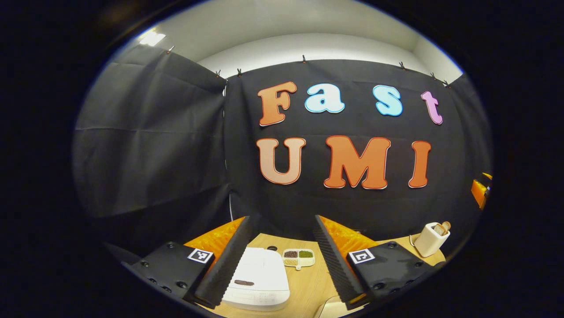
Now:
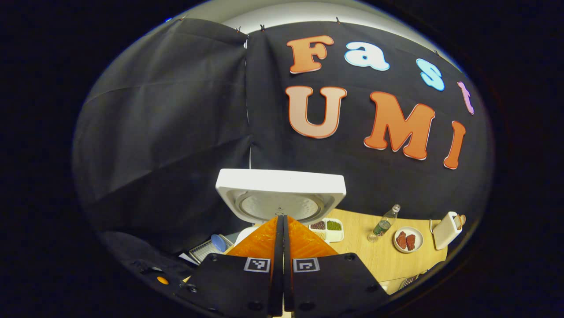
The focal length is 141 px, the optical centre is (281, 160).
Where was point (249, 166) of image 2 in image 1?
[230, 211]
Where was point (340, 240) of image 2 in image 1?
[312, 264]
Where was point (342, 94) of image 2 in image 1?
[302, 144]
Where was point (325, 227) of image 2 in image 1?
[297, 255]
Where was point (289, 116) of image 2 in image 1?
[260, 167]
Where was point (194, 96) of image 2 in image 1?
[180, 147]
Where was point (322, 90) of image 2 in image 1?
[286, 141]
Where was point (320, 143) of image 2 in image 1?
[288, 188]
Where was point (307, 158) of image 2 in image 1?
[278, 201]
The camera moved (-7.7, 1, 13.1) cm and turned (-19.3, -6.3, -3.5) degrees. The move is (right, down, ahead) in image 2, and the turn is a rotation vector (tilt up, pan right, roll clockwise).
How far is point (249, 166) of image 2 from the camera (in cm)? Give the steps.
In image 1: (230, 211)
Lens distortion: too large to triangulate
Estimated depth ≈ 108.3 cm
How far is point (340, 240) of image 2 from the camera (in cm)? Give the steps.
In image 1: (312, 264)
Lens distortion: too large to triangulate
Estimated depth ≈ 46.2 cm
